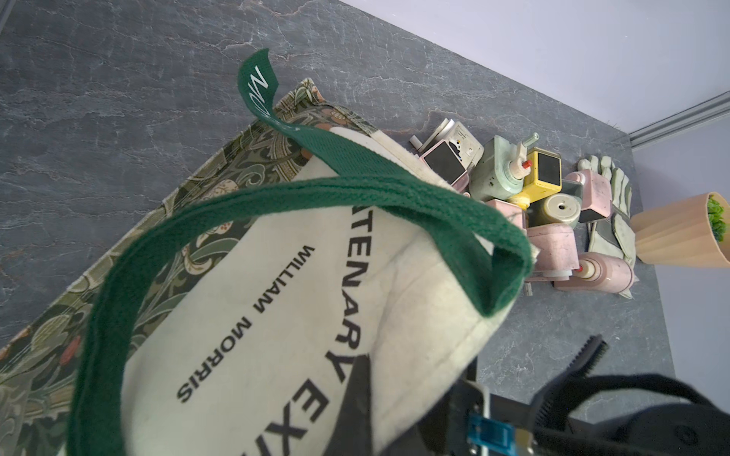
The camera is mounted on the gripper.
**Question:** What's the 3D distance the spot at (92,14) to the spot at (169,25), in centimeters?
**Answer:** around 7 centimeters

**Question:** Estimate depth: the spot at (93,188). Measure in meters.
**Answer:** around 0.25 meters

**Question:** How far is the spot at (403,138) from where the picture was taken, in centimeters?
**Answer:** around 39 centimeters

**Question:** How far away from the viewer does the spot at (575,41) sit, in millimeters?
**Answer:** around 455 millimeters

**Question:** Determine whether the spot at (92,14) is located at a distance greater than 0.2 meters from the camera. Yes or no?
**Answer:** yes

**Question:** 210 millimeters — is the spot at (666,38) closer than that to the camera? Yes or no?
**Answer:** no

